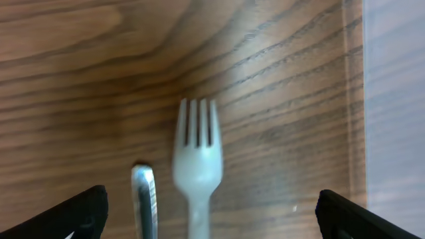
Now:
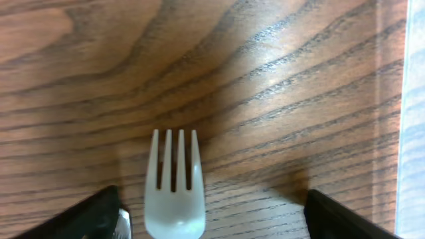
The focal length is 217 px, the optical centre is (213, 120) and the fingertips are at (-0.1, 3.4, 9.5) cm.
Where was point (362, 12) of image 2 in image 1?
[336, 10]
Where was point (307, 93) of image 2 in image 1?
[298, 70]
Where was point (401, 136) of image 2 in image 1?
[365, 104]
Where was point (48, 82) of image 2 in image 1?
[99, 62]
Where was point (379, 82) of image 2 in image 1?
[351, 61]
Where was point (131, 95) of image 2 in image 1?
[164, 72]
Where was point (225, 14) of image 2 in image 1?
[237, 10]
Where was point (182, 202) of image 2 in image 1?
[205, 156]
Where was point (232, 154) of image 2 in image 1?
[241, 118]
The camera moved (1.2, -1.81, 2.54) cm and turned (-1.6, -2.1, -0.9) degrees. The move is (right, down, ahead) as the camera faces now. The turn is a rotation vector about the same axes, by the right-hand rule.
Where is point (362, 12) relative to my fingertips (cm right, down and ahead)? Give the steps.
Same point in image 1: (336, 10)
Lens distortion: small
Without the rotation = (336, 10) rotated by (1.6, 2.1, 0.9) degrees = (351, 2)
Parallax in x = 351 - 362 = -11 px
Pixels from centre = 351 - 213 = 138 px
Depth = (focal length * move right - pixels from centre * move ahead) / parallax = (217 * 1.2 - 138 * 2.54) / (-11) = (260.4 - 350.52) / (-11) = -90.12 / (-11) = 8.2 cm
Right of the camera = (x - centre x) * depth / focal length = (362 - 213) * 8.2 / 217 = 5.6 cm
Down from the camera = (y - centre y) * depth / focal length = (12 - 120) * 8.2 / 217 = -4.1 cm
From the fingertips = (right, down, depth) - fingertips = (5.6, -4.1, 8.2) - (-0.1, 3.4, 9.5) = (5.7, -7.5, -1.3) cm
Between the fingers? no
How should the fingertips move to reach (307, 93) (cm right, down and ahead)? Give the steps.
Same point in image 1: (298, 70)
Lens distortion: small
Without the rotation = (298, 70) rotated by (1.6, 2.1, 0.9) degrees = (309, 64)
Parallax in y = 64 - 93 = -29 px
Pixels from centre = 64 - 120 = -56 px
Depth = (focal length * move down - pixels from centre * move ahead) / parallax = (217 * (-1.81) - (-56) * 2.54) / (-29) = (-392.77 - (-142.24)) / (-29) = -250.53 / (-29) = 8.6 cm
Right of the camera = (x - centre x) * depth / focal length = (307 - 213) * 8.6 / 217 = 3.7 cm
Down from the camera = (y - centre y) * depth / focal length = (93 - 120) * 8.6 / 217 = -1.1 cm
From the fingertips = (right, down, depth) - fingertips = (3.7, -1.1, 8.6) - (-0.1, 3.4, 9.5) = (3.8, -4.5, -0.9) cm
Between the fingers? no
